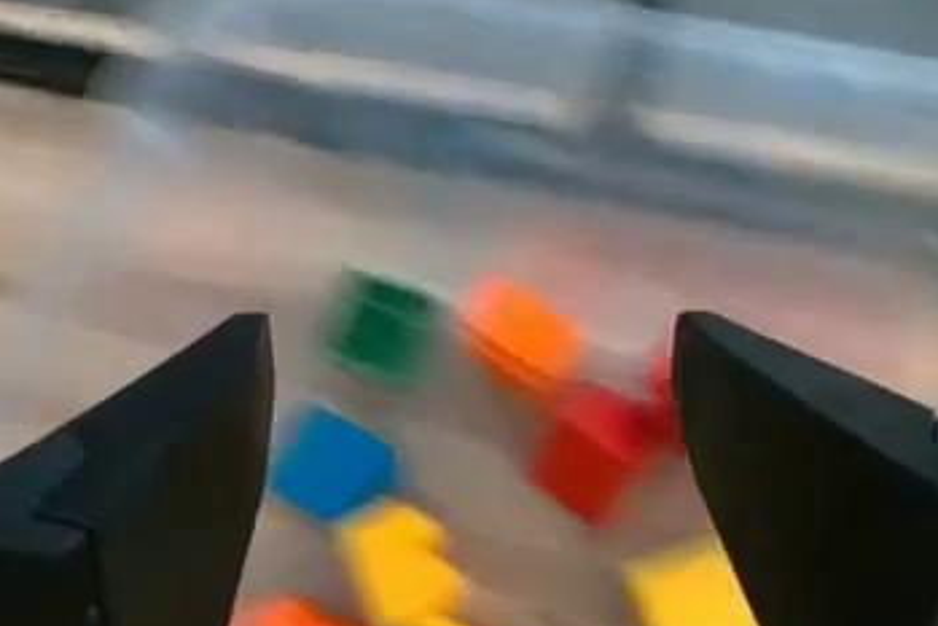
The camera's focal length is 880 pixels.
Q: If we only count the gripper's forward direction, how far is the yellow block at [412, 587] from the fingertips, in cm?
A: 10 cm
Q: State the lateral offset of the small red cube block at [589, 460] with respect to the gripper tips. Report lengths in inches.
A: 2 in to the right
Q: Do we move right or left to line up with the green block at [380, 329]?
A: left
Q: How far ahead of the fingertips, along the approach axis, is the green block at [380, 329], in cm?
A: 17 cm
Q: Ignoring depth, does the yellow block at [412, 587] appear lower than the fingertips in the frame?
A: yes
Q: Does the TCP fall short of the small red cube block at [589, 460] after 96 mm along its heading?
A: yes
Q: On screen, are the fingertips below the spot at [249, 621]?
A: no
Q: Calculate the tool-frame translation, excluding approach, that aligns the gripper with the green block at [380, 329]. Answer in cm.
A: 2 cm to the left, then 9 cm down
